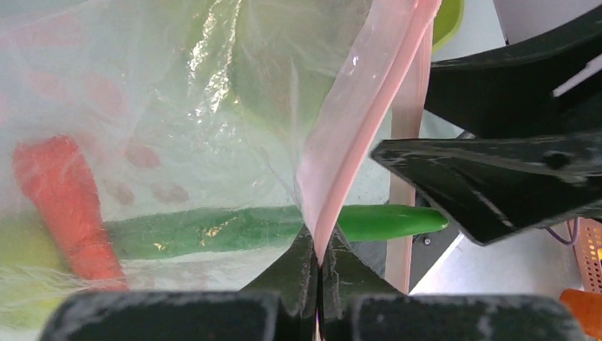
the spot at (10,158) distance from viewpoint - 11.6 inches.
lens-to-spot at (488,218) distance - 7.3 inches.
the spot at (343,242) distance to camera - 4.5 inches.
